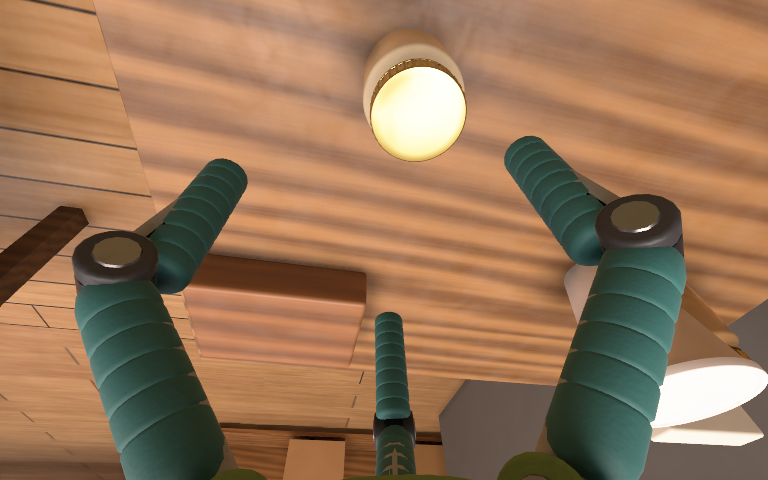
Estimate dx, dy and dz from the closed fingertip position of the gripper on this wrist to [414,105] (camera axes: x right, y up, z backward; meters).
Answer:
(0.021, 0.083, -0.083)

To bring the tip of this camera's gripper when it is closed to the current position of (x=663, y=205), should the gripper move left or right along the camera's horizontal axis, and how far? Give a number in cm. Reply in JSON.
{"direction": "right", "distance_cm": 5.5}

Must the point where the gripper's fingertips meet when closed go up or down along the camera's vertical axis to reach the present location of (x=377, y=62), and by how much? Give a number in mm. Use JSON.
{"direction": "up", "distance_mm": 118}

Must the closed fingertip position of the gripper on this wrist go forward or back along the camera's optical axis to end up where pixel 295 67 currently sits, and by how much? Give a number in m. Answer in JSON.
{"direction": "forward", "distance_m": 0.157}

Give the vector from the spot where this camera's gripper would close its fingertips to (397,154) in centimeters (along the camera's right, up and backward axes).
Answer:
(1.1, 5.7, -10.5)

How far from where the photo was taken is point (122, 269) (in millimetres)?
65

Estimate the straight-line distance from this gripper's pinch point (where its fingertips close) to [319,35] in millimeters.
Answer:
224

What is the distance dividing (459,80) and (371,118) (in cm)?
7.0

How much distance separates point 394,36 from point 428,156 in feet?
0.33

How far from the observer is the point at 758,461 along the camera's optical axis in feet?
2.27

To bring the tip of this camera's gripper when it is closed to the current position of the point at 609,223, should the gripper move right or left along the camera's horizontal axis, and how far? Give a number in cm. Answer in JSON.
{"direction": "right", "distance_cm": 4.8}

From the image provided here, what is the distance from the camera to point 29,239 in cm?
102.6

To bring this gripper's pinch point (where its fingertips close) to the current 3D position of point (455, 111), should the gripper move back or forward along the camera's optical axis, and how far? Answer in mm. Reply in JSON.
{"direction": "forward", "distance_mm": 86}

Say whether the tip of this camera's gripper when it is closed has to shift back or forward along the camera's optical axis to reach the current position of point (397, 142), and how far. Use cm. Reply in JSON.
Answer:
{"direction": "forward", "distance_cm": 9.9}

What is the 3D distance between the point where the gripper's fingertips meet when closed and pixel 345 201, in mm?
257

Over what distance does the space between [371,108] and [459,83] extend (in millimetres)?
60

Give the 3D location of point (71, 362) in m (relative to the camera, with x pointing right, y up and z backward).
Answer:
(-1.743, -0.683, -1.828)

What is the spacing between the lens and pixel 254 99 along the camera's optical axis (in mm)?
303

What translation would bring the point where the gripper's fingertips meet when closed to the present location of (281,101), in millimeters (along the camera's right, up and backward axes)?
(-94, 125, -175)

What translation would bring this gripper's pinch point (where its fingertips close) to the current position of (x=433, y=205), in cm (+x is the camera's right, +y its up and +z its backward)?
(6.0, 3.7, -25.7)
